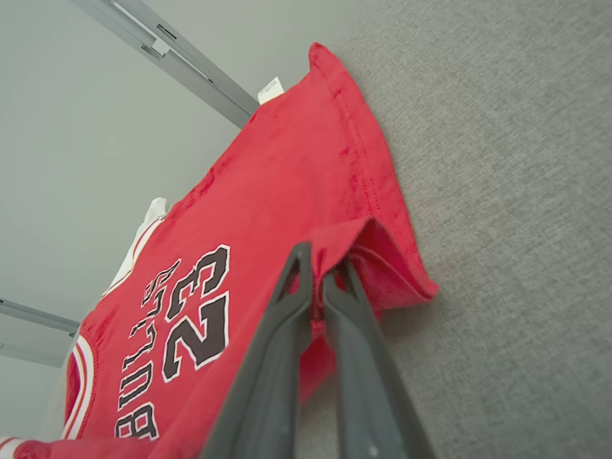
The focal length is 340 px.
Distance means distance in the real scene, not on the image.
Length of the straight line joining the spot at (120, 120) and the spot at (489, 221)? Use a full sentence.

The spot at (120, 120) and the spot at (489, 221) are 770 mm apart.

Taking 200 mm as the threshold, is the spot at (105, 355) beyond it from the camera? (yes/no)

Yes

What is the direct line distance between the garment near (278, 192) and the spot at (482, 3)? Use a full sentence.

The actual distance between the garment near (278, 192) and the spot at (482, 3) is close to 165 mm.

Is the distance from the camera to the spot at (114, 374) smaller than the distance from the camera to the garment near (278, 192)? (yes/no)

No

